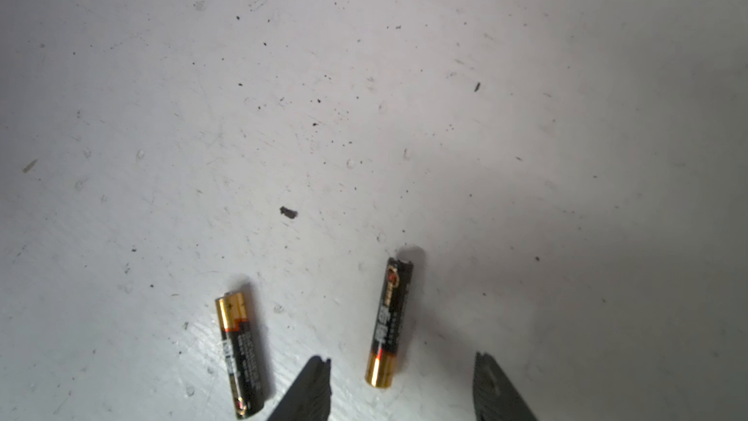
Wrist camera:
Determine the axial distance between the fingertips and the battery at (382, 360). 1.8 cm
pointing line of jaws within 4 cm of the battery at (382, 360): yes
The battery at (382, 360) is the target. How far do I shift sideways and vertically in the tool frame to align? left: 0.6 cm; down: 2.0 cm
